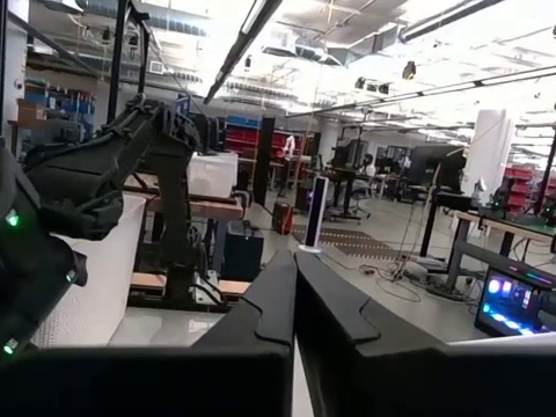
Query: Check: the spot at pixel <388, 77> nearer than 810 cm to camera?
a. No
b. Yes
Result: b
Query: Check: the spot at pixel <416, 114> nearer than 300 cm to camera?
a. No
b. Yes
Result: a
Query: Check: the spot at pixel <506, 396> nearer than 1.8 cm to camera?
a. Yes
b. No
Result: b
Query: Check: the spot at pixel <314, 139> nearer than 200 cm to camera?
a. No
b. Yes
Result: a
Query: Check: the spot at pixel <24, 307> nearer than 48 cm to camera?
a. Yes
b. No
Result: a
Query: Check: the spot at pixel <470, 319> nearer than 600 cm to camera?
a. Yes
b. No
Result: a
